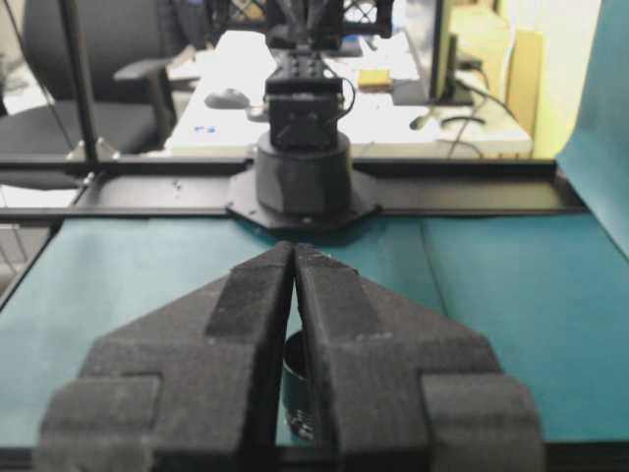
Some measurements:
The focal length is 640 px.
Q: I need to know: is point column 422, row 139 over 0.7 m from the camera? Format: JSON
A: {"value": true}
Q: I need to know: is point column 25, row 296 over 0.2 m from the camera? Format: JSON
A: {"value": true}
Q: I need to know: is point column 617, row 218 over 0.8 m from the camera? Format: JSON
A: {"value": false}
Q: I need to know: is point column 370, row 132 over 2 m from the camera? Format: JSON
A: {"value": false}
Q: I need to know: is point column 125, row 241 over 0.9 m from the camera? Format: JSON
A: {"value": false}
